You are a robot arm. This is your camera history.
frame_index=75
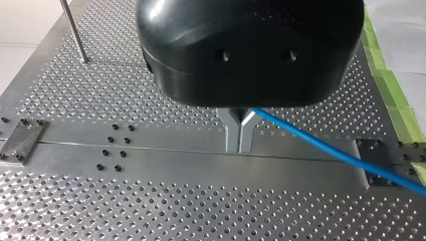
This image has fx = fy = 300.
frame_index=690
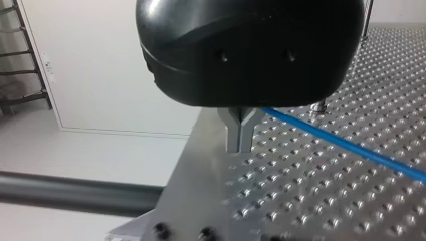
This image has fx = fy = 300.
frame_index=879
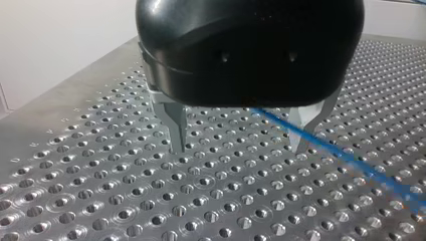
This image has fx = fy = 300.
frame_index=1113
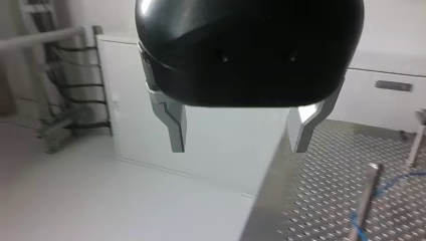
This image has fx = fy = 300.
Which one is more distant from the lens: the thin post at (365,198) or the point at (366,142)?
The point at (366,142).
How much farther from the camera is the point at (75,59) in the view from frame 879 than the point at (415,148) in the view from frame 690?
1052 mm.
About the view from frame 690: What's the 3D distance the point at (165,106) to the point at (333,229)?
1326 mm.
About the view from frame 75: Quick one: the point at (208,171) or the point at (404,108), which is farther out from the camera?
The point at (404,108).
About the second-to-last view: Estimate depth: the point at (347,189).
218 mm.
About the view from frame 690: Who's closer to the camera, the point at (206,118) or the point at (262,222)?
The point at (262,222).
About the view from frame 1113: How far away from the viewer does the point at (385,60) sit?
1159 mm.
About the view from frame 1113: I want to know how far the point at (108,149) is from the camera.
1908 mm.
